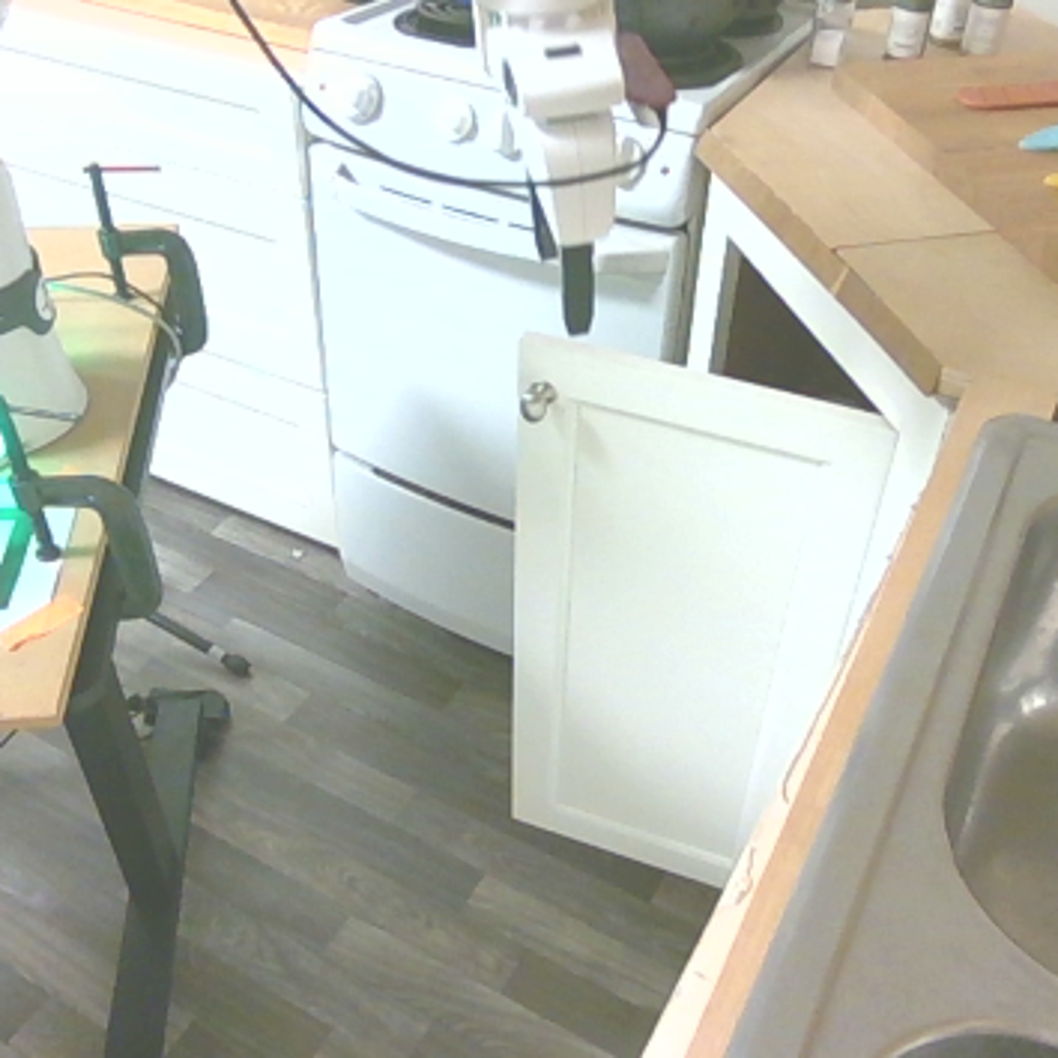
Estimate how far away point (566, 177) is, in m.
0.696
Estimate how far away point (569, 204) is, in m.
0.706
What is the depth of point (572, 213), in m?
0.710
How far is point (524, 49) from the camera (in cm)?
68.9
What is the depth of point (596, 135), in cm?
69.0
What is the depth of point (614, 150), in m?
0.694
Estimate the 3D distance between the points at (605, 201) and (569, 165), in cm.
3.3
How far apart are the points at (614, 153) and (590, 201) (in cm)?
3.2
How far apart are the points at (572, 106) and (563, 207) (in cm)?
6.0
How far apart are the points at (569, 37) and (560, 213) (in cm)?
10.2
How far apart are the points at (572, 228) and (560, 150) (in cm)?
4.9
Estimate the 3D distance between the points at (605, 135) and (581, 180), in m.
0.029
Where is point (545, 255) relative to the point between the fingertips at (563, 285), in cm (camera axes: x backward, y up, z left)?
-2.7, 2.6, 1.3
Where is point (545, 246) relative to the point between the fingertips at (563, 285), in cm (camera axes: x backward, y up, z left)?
-2.2, 3.2, 1.3
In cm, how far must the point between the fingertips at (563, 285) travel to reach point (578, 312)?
5.0
